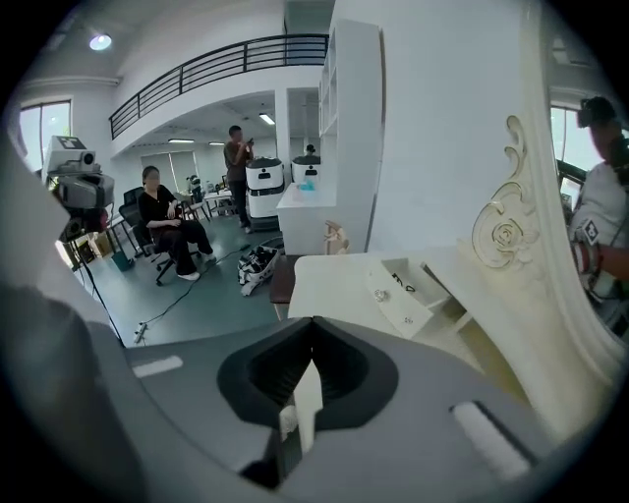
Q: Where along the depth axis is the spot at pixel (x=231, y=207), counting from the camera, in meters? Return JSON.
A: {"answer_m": 3.146}
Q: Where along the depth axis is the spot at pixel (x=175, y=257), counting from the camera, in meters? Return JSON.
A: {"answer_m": 1.238}
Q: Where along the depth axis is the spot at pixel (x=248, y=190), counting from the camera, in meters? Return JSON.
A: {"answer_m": 2.020}
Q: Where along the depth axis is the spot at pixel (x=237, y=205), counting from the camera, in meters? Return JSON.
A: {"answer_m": 2.144}
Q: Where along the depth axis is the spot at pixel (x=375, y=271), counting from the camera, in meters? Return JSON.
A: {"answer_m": 0.305}
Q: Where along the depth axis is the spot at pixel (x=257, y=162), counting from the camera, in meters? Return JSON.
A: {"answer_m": 1.801}
